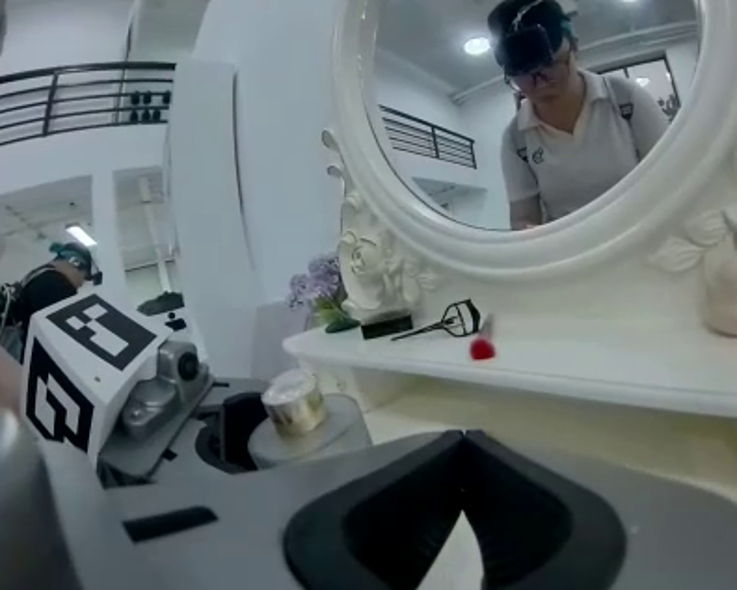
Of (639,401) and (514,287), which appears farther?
(514,287)

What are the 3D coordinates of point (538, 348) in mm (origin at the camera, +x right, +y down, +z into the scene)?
(130, 44, 189)

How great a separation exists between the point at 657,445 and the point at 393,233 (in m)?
0.373

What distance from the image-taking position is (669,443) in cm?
12.1

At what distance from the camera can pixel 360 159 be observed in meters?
0.399

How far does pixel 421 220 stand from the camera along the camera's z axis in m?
0.331

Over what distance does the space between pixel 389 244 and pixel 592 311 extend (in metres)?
0.278

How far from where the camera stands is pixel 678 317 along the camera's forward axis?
5.43 inches

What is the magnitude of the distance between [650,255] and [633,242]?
0.77 inches

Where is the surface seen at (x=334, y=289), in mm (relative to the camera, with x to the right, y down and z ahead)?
(-63, -10, 532)

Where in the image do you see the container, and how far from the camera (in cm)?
(296,404), 14.1 cm

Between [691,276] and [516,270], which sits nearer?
[691,276]

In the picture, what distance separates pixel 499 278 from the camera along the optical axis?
0.261 m

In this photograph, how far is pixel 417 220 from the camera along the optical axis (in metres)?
0.334

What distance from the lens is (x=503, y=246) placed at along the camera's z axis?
249 mm

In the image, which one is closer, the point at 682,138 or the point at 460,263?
the point at 682,138

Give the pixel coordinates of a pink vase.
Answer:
[732, 293]

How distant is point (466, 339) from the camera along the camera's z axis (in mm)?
252
